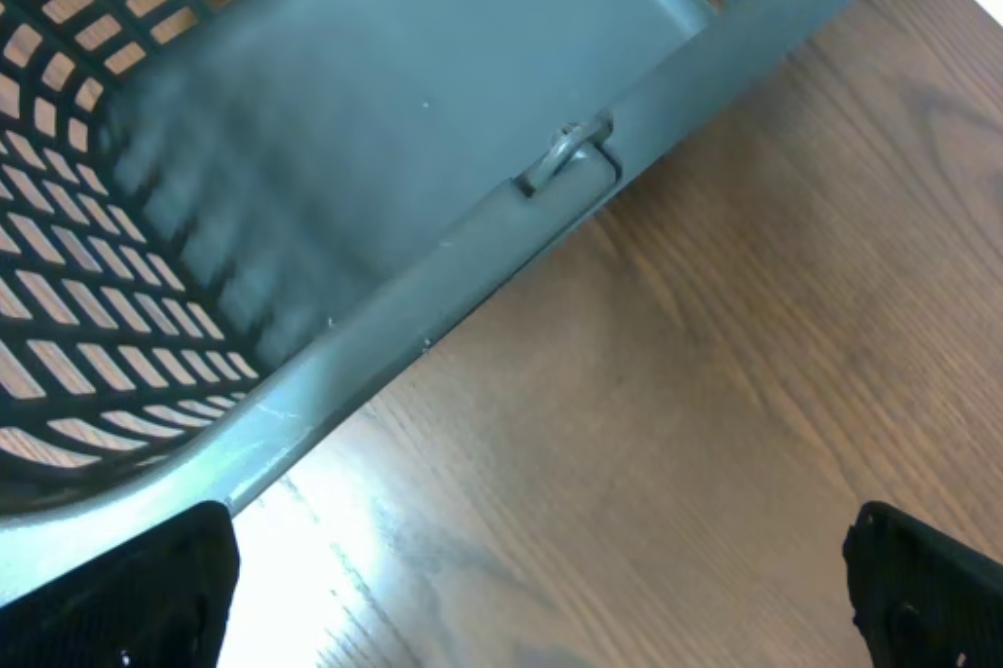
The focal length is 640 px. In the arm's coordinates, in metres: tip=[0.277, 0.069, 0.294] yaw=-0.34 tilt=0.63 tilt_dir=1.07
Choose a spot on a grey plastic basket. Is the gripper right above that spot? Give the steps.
Grey plastic basket: at (252, 158)
Spot straight below the gripper: (476, 453)
Offset right in the image ≈ -0.144 m
Offset up in the image ≈ 0.178 m
Image right, in the arm's axes = (cos(yaw), sin(yaw)) = (cos(-0.34), sin(-0.34)) = (0.943, -0.333)
Image up, in the arm's axes = (-sin(yaw), cos(yaw)) = (0.333, 0.943)
Move = offset right × image right + offset up × image up = -0.144 × (0.943, -0.333) + 0.178 × (0.333, 0.943) = (-0.077, 0.216) m
Target = tip + move = (0.277, 0.069) + (-0.077, 0.216) = (0.200, 0.285) m
Distance to move = √((-0.077)² + 0.216²) = 0.229 m
Lined up (within 0.02 m)? 0.229 ≥ 0.02, so no
